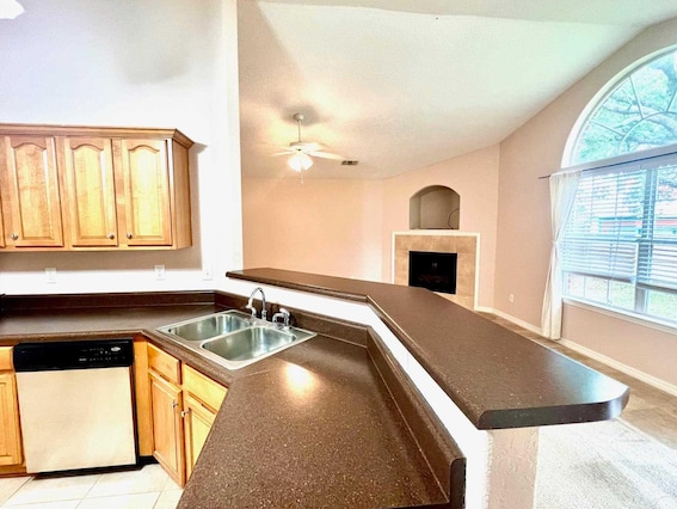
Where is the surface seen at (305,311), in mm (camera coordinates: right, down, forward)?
(-194, 325, 1797)

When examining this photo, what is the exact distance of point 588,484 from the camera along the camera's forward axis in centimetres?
181

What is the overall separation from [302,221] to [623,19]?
198 inches

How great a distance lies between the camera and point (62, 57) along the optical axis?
213 cm

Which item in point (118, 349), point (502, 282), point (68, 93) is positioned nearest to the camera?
point (118, 349)

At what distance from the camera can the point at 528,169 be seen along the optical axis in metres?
4.47

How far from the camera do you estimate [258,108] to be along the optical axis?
362 cm

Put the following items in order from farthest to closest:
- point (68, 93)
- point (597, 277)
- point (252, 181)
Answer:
1. point (252, 181)
2. point (597, 277)
3. point (68, 93)

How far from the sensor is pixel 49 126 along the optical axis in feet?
6.26

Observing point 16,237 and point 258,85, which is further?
point 258,85

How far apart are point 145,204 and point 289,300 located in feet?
3.94

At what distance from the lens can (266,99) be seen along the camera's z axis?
3.49m

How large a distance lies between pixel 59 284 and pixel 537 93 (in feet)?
17.2

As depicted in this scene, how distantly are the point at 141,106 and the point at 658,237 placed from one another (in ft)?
15.0

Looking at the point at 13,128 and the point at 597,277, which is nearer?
the point at 13,128

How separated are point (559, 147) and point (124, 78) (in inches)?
182

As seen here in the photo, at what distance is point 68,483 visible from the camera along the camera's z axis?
1815mm

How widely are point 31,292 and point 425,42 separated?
3.82m

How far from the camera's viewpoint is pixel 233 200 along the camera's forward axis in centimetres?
227

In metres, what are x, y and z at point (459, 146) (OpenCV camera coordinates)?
(1.97, -1.78, 5.13)

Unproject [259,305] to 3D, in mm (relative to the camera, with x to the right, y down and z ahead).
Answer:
(-520, 333, 2049)

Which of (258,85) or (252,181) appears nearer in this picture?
(258,85)

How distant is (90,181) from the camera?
202 centimetres
